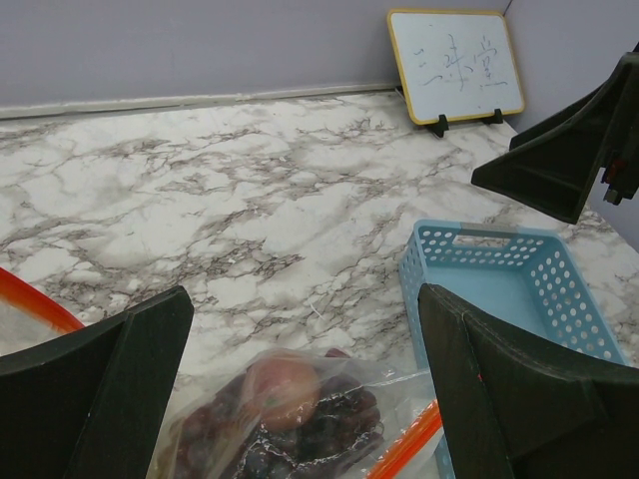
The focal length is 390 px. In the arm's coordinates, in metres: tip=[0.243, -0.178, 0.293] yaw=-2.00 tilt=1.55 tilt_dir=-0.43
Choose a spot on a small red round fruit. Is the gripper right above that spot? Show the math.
Small red round fruit: pixel (284, 389)
Where the gripper would land: (271, 399)
Error right in the image ≈ 0.007 m
Error up in the image ≈ 0.008 m
Image right, in the arm's axes = (cos(yaw), sin(yaw)) = (cos(-2.00), sin(-2.00)) = (-0.416, -0.909)
Image up, in the arm's axes = (-sin(yaw), cos(yaw)) = (0.909, -0.416)
Move = error right × image right + error up × image up = 0.007 × (-0.416, -0.909) + 0.008 × (0.909, -0.416) = (0.004, -0.010) m
Target = tip + move = (0.243, -0.178) + (0.004, -0.010) = (0.247, -0.188) m
Distance to move = √(0.004² + (-0.010)²) = 0.011 m
Lined up (within 0.02 m)? 0.011 < 0.02, so yes
